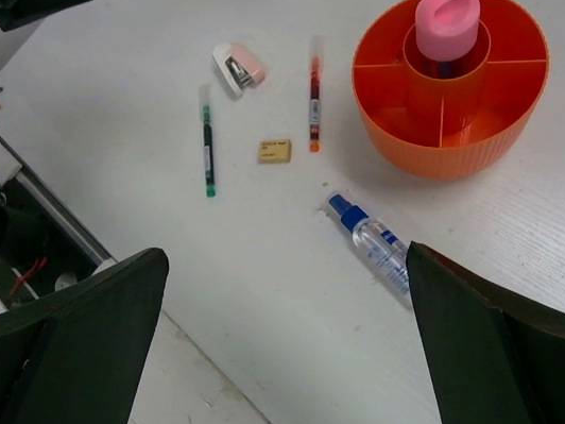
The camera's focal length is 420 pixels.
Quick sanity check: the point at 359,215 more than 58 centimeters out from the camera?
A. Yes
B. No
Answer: B
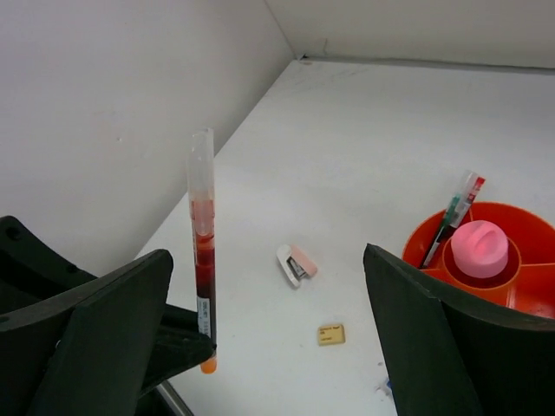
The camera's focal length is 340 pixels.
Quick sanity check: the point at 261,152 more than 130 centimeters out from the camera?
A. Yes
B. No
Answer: B
